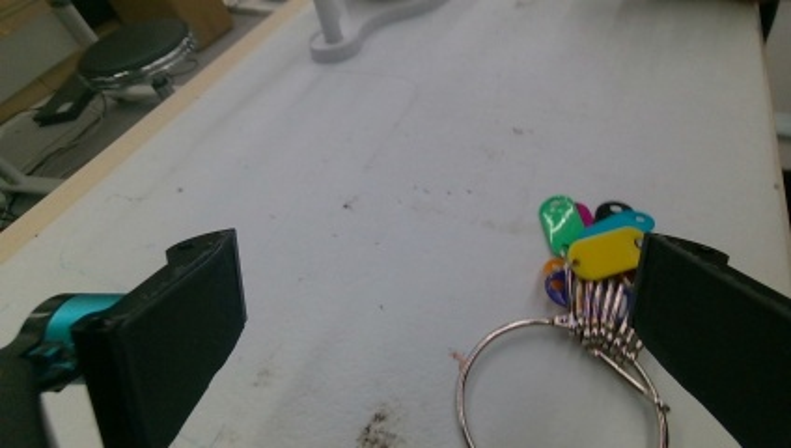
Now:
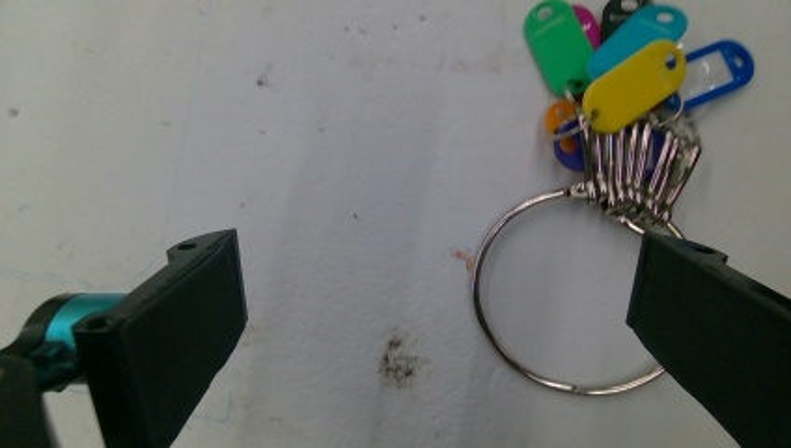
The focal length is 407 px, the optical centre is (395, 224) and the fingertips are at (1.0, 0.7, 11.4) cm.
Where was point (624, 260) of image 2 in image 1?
[598, 392]
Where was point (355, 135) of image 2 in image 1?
[400, 252]
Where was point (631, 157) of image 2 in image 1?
[606, 304]
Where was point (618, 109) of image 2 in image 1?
[595, 263]
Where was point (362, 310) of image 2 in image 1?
[362, 381]
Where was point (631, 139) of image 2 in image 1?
[607, 291]
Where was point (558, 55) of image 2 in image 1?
[560, 228]
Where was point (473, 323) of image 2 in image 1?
[453, 417]
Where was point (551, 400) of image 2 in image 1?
out of view
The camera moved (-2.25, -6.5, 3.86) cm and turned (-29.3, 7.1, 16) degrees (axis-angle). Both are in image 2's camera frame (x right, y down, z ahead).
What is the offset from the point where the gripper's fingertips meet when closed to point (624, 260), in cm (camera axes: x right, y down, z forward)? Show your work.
Match in image 1: (598, 392)
Lens distortion: small
Without the rotation = (598, 392) rotated by (29.3, -7.1, -16) degrees = (538, 125)
Shift in y = 125 - 260 = -135 px
Pixels from centre = 125 - 224 = -99 px
Depth = (focal length * move down - pixels from centre * move ahead) / shift = (407 * (-6.5) - (-99) * 3.86) / (-135) = (-2645.5 - (-382.14)) / (-135) = -2263.36 / (-135) = 16.8 cm
Right of the camera = (x - centre x) * depth / focal length = (624 - 395) * 16.8 / 407 = 9.5 cm
Down from the camera = (y - centre y) * depth / focal length = (260 - 224) * 16.8 / 407 = 1.5 cm
Offset = (right, down, depth) - fingertips = (9.5, 1.5, 16.8) - (1.0, 0.7, 11.4) = (8.5, 0.8, 5.4) cm
Would the fingertips close on that exact spot? no
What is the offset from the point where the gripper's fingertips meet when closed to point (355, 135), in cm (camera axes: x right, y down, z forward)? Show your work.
Match in image 1: (400, 252)
Lens distortion: small
Without the rotation = (400, 252) rotated by (29.3, -7.1, -16) degrees = (323, 38)
Shift in y = 38 - 135 = -97 px
Pixels from centre = 38 - 224 = -186 px
Depth = (focal length * move down - pixels from centre * move ahead) / shift = (407 * (-6.5) - (-186) * 3.86) / (-97) = (-2645.5 - (-717.96)) / (-97) = -1927.54 / (-97) = 19.9 cm
Right of the camera = (x - centre x) * depth / focal length = (355 - 395) * 19.9 / 407 = -2.0 cm
Down from the camera = (y - centre y) * depth / focal length = (135 - 224) * 19.9 / 407 = -4.4 cm
Offset = (right, down, depth) - fingertips = (-2.0, -4.4, 19.9) - (1.0, 0.7, 11.4) = (-3.0, -5.1, 8.5) cm
Would the fingertips close on that exact spot? no
